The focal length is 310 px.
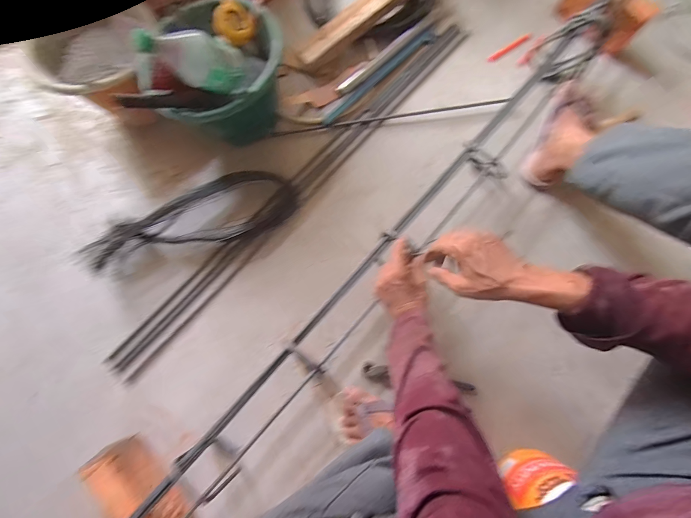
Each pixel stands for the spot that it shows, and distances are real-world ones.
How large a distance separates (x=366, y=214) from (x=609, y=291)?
0.463 m

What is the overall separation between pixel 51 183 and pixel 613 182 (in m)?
1.171

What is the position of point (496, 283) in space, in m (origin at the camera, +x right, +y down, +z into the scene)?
(0.180, 0.029, 0.374)

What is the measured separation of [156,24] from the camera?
61.1 centimetres

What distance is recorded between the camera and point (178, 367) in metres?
0.627

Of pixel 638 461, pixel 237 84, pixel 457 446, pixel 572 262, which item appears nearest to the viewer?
pixel 457 446

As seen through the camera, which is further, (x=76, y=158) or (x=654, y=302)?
(x=76, y=158)

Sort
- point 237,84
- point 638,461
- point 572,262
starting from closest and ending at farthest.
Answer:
1. point 638,461
2. point 237,84
3. point 572,262

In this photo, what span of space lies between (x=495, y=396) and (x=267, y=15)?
2.859 feet

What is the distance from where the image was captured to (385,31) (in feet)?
2.558

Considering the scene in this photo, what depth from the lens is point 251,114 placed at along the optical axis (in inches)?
27.98

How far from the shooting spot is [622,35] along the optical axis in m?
0.771

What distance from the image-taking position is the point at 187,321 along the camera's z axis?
2.110 ft

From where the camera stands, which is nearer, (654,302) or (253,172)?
(654,302)

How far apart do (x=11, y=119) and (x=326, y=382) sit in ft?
3.427

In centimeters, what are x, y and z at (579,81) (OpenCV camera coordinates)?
(52.4, -39.8, 71.4)

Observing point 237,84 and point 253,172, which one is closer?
point 237,84

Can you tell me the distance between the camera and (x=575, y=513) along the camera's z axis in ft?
1.018

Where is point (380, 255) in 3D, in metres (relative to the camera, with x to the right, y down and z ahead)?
(0.065, -0.007, 0.583)

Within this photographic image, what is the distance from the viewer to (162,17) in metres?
0.617

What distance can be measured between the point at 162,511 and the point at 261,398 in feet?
0.751

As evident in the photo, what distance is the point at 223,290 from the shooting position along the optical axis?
0.651 m

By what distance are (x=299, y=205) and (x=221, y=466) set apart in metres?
0.546
